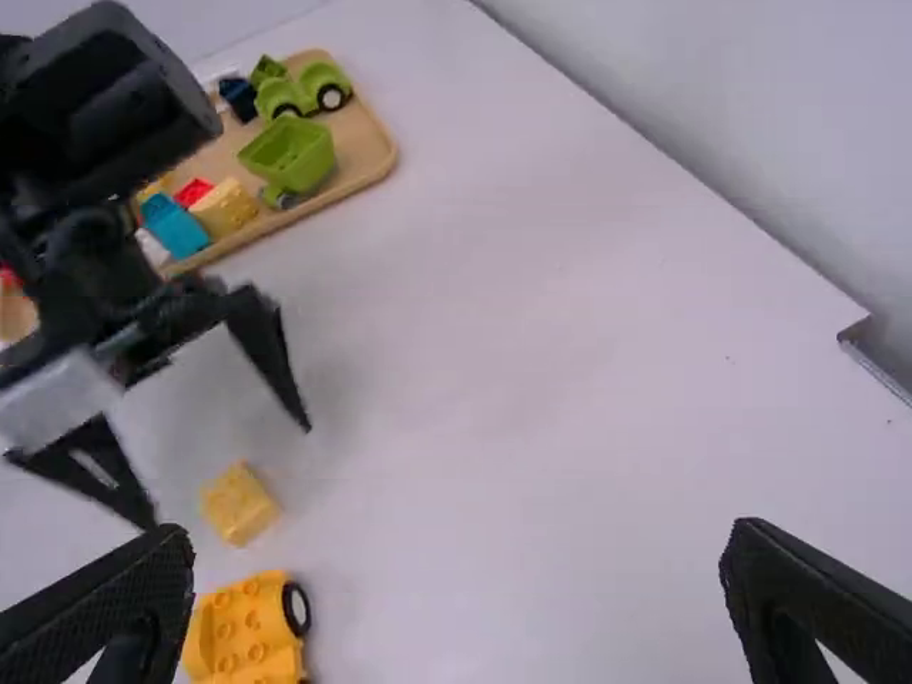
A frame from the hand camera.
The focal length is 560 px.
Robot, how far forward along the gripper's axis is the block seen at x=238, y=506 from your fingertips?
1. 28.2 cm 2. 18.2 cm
2.
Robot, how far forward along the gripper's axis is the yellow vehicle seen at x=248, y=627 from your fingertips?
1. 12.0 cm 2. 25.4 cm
1.
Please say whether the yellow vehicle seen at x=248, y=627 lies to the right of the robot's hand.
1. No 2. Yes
1.
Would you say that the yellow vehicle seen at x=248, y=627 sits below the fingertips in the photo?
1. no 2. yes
2.
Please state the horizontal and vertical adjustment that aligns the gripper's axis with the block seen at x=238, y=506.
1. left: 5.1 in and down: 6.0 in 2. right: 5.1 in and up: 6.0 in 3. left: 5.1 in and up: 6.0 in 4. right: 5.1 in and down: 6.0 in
1.
